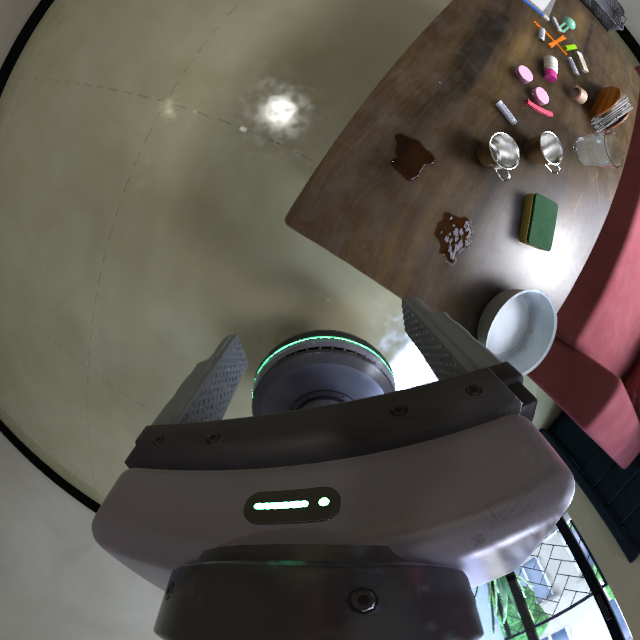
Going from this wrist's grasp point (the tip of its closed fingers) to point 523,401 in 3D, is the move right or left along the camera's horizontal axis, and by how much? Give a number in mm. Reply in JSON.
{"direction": "right", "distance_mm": 60}

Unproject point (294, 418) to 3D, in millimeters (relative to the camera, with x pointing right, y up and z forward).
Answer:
(-7, -26, 72)

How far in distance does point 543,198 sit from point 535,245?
3.48 inches

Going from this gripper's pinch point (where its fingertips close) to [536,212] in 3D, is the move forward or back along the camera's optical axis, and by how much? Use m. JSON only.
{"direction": "forward", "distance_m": 0.174}

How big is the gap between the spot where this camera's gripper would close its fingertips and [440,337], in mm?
86

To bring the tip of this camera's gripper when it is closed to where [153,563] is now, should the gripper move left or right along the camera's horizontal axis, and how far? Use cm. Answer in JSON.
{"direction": "left", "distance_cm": 3.6}

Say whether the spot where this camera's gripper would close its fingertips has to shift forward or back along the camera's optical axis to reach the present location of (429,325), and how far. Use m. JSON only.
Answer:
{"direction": "back", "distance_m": 0.055}

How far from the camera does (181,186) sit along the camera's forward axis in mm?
771

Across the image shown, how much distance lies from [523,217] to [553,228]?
6.5 centimetres

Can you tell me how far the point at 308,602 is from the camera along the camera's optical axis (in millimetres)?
22

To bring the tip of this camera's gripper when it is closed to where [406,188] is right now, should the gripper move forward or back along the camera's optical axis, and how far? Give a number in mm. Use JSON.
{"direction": "forward", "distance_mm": 203}

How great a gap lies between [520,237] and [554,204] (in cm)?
10.0

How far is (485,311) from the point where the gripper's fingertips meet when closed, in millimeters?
386

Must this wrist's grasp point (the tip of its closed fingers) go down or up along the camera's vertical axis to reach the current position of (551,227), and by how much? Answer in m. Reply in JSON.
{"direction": "up", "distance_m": 0.175}

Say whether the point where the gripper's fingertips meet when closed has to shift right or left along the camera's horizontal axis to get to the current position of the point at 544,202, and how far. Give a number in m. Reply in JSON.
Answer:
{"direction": "right", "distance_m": 0.393}

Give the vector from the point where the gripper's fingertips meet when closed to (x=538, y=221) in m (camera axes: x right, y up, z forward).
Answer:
(0.379, 0.180, 0.179)

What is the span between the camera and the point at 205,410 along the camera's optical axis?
12.0 centimetres

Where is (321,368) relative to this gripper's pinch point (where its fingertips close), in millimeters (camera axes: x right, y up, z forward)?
(3, -110, 497)

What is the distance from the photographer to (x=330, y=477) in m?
0.050

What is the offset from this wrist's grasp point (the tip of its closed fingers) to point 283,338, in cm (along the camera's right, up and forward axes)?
(-12.5, -5.4, 76.5)
